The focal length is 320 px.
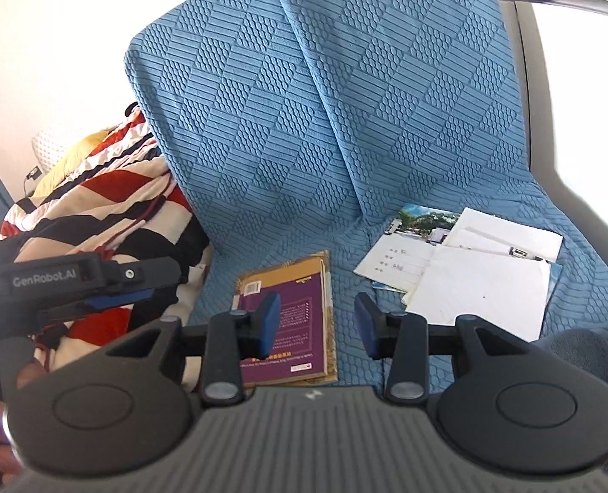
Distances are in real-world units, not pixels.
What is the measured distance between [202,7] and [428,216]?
0.562 meters

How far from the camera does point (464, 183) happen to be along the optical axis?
0.545 m

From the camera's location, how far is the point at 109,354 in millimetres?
68

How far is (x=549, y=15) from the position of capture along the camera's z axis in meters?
0.305

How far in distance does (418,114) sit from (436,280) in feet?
0.902

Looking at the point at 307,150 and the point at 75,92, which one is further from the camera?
the point at 75,92

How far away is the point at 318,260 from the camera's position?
0.531 m

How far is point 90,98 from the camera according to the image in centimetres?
143.2

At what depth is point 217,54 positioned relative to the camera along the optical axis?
0.474 meters

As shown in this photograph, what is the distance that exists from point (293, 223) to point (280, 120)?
0.701ft

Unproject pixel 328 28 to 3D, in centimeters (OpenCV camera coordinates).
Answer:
(3.5, -33.7, 40.8)

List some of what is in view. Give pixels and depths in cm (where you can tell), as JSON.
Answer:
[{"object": "blue quilted cover", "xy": [310, 110], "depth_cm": 51.0}, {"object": "metal chair rail", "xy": [566, 3]}, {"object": "blue quilted seat", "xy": [353, 344]}, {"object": "photo cover", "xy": [404, 250], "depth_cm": 51.3}]

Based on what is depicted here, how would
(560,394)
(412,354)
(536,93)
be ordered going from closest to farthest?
1. (560,394)
2. (412,354)
3. (536,93)

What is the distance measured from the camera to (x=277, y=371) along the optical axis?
39.3 centimetres

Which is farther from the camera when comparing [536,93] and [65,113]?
[65,113]

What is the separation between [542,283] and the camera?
0.343m

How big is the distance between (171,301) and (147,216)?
0.203 m

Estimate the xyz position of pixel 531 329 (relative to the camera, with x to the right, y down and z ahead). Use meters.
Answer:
(0.279, 0.109, 0.311)
